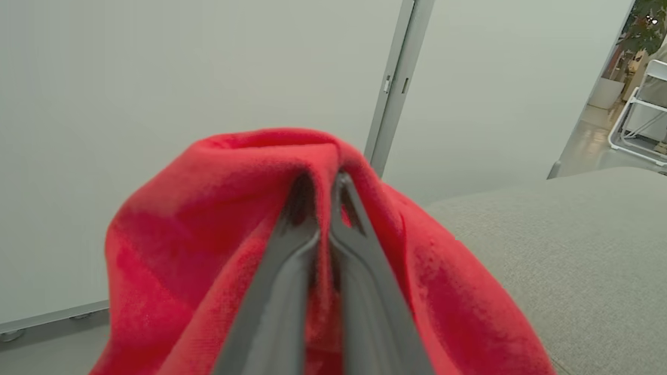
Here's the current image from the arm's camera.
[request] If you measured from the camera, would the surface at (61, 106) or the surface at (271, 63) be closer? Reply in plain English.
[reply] Of the surface at (61, 106) and the surface at (271, 63), the camera is closer to the surface at (61, 106).
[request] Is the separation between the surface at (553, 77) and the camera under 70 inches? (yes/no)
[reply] Yes.
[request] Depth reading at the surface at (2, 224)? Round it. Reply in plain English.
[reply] Relative to the camera, the surface at (2, 224) sits at a depth of 18 inches.
